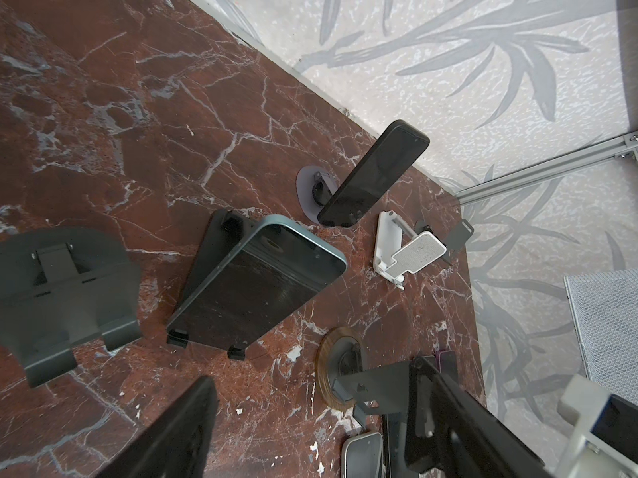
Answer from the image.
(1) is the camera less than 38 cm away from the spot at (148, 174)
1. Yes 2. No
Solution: 1.
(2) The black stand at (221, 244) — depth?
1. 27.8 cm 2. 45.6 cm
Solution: 1.
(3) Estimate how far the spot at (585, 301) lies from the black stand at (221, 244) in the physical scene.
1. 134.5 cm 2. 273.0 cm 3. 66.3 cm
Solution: 3.
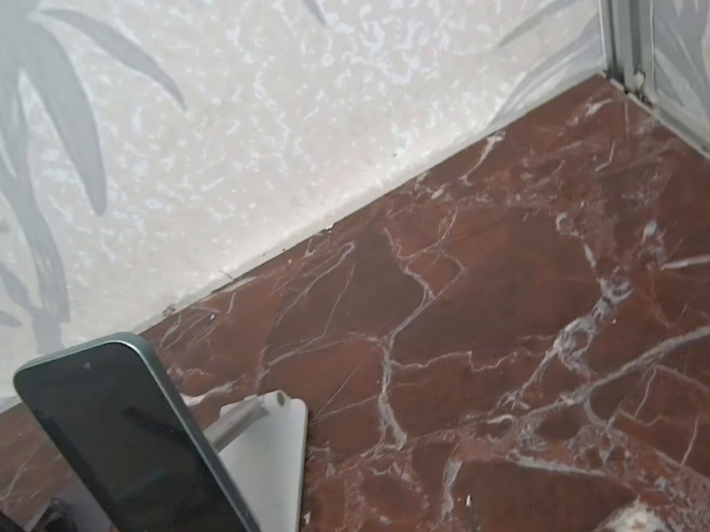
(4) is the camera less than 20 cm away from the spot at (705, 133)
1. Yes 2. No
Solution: 2.
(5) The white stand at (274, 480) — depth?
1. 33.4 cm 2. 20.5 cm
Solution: 1.
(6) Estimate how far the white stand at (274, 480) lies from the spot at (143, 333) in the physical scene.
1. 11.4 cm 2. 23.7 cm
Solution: 2.
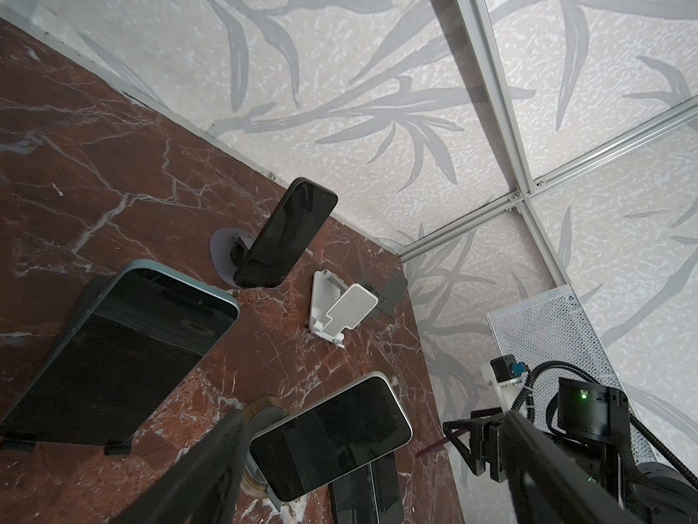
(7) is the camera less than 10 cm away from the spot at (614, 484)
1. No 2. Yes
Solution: 1.
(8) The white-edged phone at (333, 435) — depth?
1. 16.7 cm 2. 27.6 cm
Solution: 2.
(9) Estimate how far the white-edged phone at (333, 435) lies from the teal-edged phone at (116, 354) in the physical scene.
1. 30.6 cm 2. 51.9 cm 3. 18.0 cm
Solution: 3.
